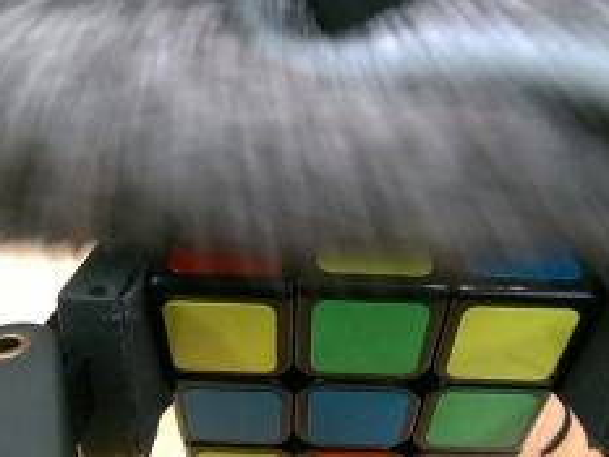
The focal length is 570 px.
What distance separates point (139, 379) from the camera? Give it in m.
About 0.077 m.
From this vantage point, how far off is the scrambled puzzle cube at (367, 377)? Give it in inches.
Close to 3.5 in.
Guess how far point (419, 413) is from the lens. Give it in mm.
Roughly 94 mm.
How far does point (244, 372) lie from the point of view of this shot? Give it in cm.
The camera is 8.8 cm from point (244, 372).
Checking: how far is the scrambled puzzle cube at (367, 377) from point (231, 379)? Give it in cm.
Estimated: 2.1 cm.
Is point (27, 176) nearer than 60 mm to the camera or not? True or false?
false
